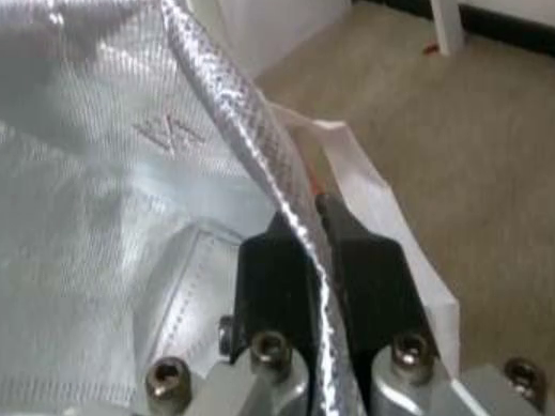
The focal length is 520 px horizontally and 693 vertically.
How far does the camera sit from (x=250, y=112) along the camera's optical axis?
0.437 ft

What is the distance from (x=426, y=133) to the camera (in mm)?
1038

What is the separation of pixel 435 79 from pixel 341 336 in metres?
1.11

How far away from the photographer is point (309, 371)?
10.4 centimetres

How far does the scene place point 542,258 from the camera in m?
0.75

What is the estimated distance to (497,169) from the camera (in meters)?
0.90

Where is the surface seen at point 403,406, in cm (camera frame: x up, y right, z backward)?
(-2.6, 2.2, -9.1)

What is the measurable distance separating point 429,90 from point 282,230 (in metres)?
1.07

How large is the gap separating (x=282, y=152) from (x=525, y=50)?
1102mm

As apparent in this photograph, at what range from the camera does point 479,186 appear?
0.89 meters

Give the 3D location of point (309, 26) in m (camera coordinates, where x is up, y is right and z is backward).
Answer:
(0.400, 0.094, -1.523)

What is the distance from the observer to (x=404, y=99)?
1140 millimetres

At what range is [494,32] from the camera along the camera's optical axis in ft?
3.74

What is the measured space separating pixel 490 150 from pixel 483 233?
168mm

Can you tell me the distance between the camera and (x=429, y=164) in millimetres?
973

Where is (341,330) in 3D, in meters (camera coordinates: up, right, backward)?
(-0.019, 0.013, -0.105)
